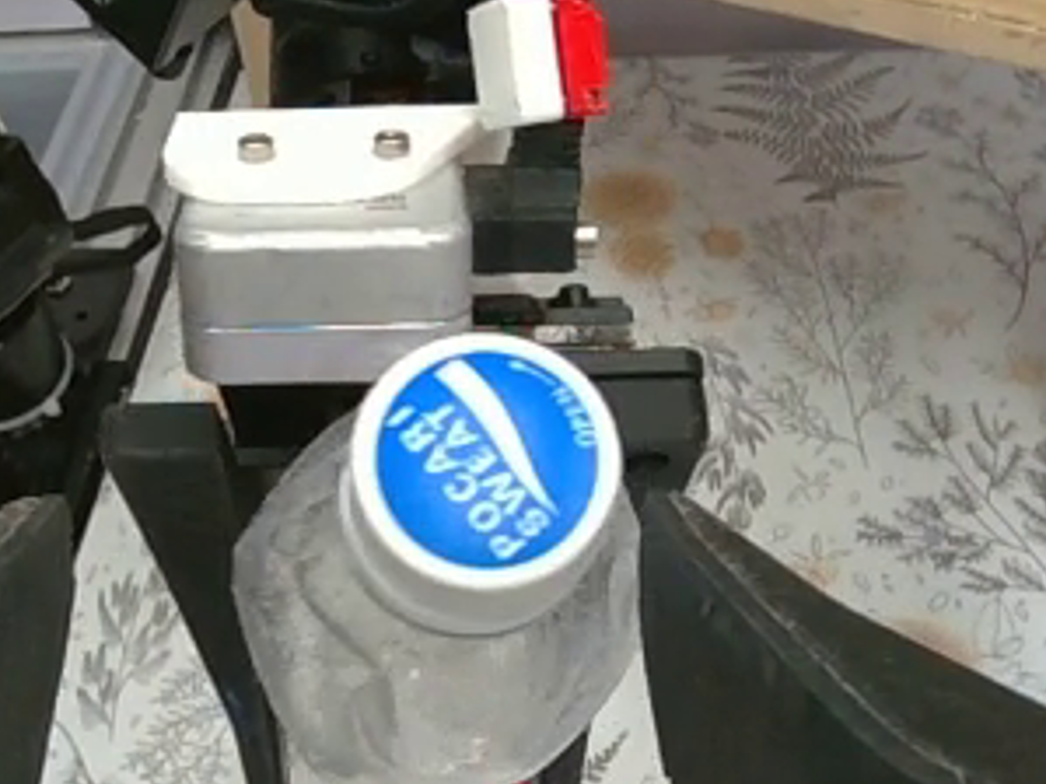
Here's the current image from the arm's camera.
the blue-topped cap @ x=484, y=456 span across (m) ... 0.03
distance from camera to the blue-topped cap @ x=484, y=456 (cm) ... 14
